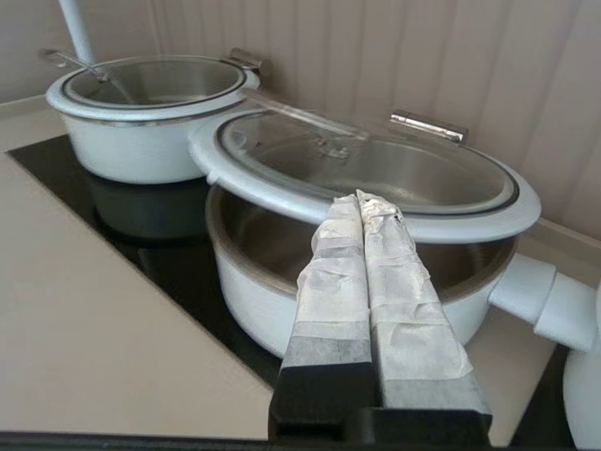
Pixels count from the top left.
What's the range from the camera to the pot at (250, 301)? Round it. 38 cm
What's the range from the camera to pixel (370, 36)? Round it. 63 cm
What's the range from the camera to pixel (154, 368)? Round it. 39 cm
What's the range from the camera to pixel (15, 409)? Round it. 37 cm
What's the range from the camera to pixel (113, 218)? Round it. 59 cm
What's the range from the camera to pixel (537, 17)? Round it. 45 cm
